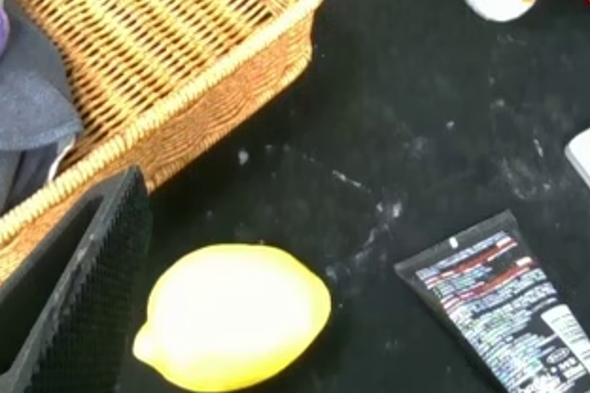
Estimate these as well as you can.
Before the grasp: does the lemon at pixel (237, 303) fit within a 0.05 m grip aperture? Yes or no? no
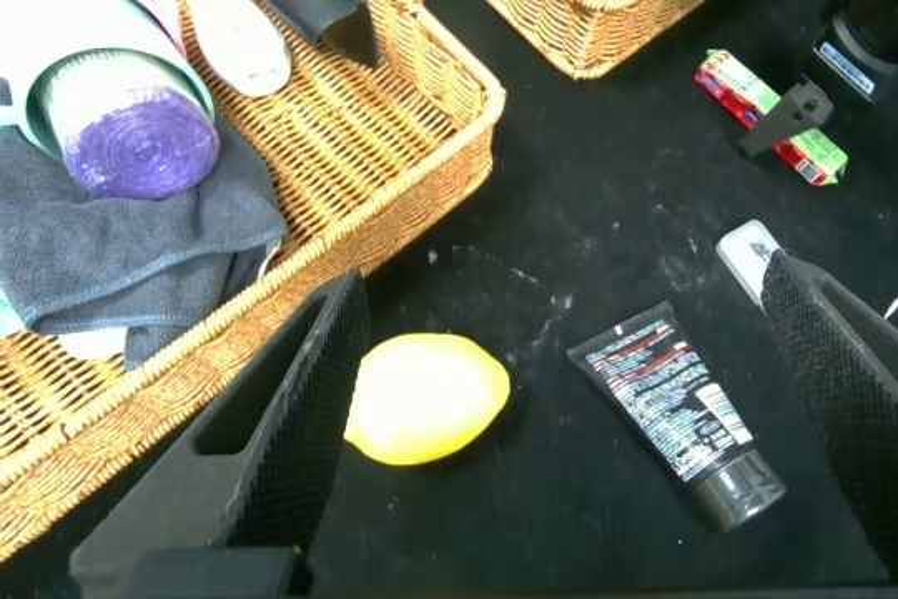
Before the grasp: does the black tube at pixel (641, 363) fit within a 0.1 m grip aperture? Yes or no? yes
